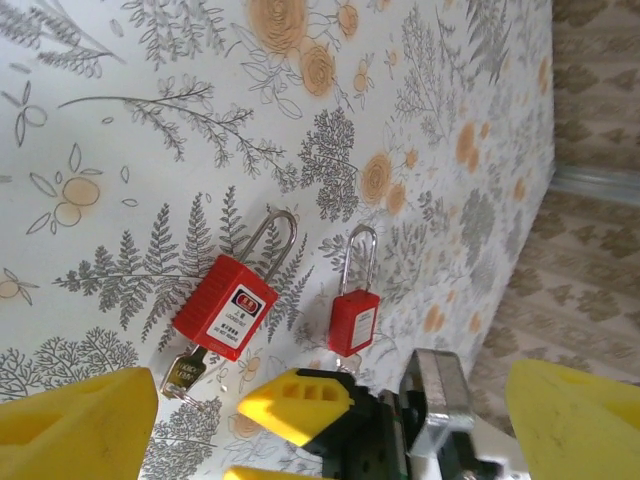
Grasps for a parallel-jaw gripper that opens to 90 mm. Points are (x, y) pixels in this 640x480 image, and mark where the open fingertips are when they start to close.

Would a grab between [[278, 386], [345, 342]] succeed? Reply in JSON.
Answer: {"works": false, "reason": "finger_hits_object"}

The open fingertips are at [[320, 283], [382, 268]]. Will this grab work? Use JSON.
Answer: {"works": false, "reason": "misses"}

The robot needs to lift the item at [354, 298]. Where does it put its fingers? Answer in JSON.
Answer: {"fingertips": [[336, 362], [351, 276]]}

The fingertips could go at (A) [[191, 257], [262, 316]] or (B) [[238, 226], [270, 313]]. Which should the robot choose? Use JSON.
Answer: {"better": "A", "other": "slips"}

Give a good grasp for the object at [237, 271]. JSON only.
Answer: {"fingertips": [[184, 358], [256, 255]]}

